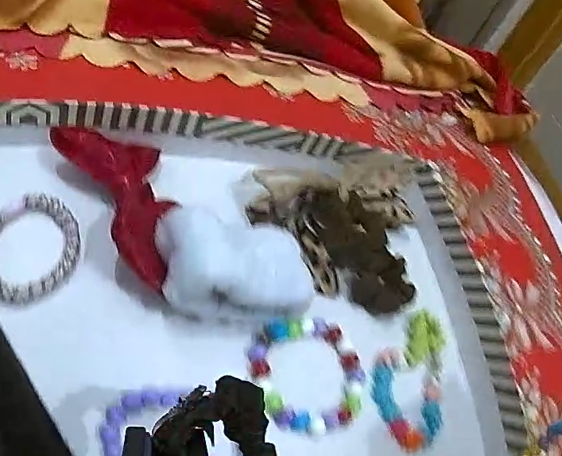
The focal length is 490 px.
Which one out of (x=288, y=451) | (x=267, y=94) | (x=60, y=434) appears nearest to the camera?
(x=60, y=434)

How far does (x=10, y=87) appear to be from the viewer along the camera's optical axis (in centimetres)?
29.8

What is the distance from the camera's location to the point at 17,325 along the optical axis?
0.202 metres

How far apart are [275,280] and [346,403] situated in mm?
81

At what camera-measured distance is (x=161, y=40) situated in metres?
0.384

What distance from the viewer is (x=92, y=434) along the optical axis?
18.8 centimetres

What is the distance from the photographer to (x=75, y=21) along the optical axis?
0.351 meters

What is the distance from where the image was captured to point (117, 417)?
0.632 feet

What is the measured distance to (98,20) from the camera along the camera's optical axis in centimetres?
35.9

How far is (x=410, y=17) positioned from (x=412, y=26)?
0.157 feet

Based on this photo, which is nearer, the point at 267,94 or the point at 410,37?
the point at 267,94

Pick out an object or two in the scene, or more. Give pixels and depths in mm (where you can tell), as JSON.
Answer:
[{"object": "red bow", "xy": [123, 195], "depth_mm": 239}, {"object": "black scrunchie", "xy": [238, 430], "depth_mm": 130}, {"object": "grey bracelet", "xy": [28, 249]}]

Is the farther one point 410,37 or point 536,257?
point 410,37

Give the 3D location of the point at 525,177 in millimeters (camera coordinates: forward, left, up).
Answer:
(545, -299, 73)

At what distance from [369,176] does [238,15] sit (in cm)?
20.0

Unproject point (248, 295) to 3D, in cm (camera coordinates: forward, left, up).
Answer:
(22.3, 1.5, -3.1)

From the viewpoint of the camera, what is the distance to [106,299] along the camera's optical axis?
0.230 meters

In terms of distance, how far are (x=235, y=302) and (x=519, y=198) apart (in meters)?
0.413
